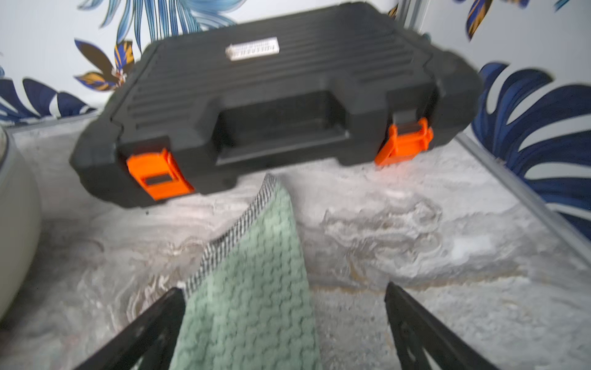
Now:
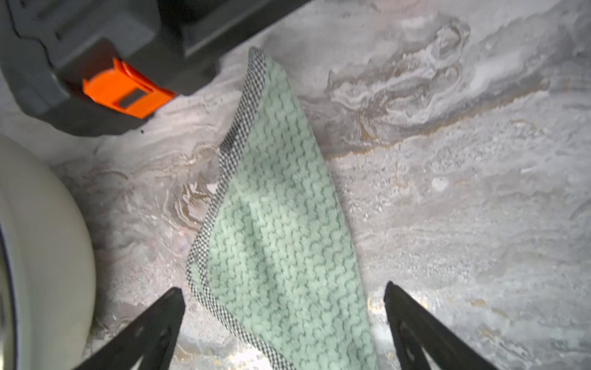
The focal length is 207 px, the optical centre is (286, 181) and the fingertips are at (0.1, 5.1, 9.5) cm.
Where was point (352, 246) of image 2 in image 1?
out of view
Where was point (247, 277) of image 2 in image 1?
out of view
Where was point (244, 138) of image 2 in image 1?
[237, 237]
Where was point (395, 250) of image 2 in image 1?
out of view
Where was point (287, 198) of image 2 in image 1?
[259, 319]
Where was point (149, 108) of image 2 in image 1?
[166, 193]
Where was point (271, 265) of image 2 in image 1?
out of view
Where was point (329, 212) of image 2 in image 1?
[304, 354]
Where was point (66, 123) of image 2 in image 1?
[92, 181]
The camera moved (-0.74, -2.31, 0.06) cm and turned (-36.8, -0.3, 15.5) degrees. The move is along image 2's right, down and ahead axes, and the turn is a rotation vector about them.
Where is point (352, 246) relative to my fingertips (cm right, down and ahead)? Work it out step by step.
Match in image 1: out of view, so can't triangulate
Depth ≈ 15.9 cm
Right of the camera ≈ 5.1 cm
Down from the camera ≈ 4.7 cm
Offset = (right, down, depth) - fingertips = (5.1, 4.7, 15.9) - (0.1, 5.1, 9.5) = (5.0, -0.4, 6.4) cm
If I closed now, would that point be between the fingertips? no
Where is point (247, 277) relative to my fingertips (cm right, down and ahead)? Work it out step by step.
Match in image 1: out of view, so can't triangulate
Depth ≈ 17.1 cm
Right of the camera ≈ -3.2 cm
Down from the camera ≈ 7.4 cm
Offset = (right, down, depth) - fingertips = (-3.2, 7.4, 17.1) - (0.1, 5.1, 9.5) = (-3.3, 2.3, 7.6) cm
If I closed now, would that point be between the fingertips? no
